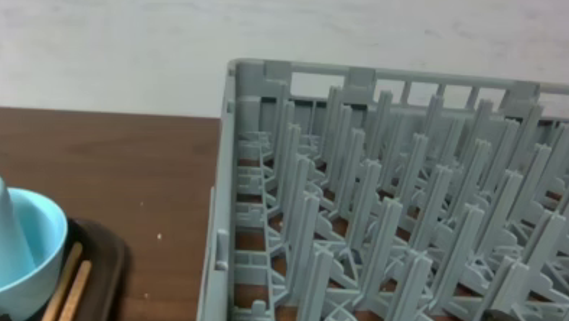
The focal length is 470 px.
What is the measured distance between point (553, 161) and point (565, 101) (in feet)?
0.399

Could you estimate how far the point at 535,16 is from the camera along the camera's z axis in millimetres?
612

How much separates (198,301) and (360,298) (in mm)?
113

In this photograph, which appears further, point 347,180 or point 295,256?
point 347,180

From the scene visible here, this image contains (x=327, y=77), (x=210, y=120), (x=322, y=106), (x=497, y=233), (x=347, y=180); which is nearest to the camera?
(x=497, y=233)

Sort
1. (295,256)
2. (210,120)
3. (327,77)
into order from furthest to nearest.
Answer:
(210,120), (327,77), (295,256)

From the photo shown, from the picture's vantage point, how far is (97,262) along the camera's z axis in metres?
0.334

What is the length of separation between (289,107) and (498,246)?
9.47 inches

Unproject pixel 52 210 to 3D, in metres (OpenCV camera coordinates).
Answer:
(-0.164, 0.035, 0.315)

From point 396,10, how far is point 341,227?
0.299 meters

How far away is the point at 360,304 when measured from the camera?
1.078ft

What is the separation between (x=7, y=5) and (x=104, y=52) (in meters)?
0.118

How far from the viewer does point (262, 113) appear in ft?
1.725

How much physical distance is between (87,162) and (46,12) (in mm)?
194

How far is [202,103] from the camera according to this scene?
0.605 meters

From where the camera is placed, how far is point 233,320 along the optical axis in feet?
0.891

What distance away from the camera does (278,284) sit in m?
0.332

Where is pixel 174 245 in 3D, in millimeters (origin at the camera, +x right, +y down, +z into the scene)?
(-92, 70, 378)

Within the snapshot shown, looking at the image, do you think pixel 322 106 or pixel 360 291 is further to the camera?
pixel 322 106

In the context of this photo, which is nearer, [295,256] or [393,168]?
[295,256]

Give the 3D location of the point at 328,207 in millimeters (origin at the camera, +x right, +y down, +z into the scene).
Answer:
(40, 44, 442)

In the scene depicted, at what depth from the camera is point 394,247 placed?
1.258ft

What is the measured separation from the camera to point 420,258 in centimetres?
25.2
